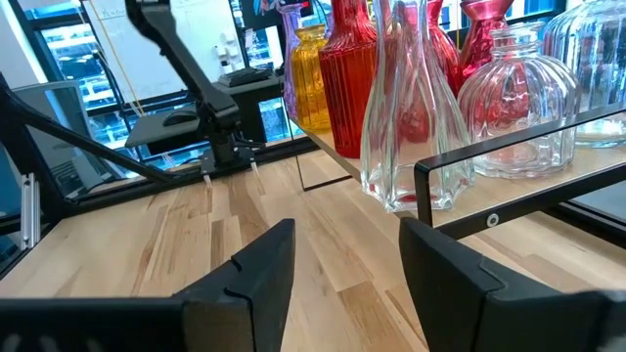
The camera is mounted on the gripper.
How far is the fingertip position from the yellow vase at (314, 120)?
(A) 58 cm (B) 27 cm
B
What is the forward (approach-axis) distance from the jaw tips to the red vase at (348, 52)?
(A) 57 cm (B) 30 cm (C) 16 cm
C
Looking at the wrist camera feed, what's the up/down separation between the red vase at (348, 52) and the gripper's pointing line?
(A) down by 6 cm (B) up by 6 cm
B
Find: distance between gripper tips and the black metal frame rail at (549, 197).
(A) 13 cm (B) 7 cm
A
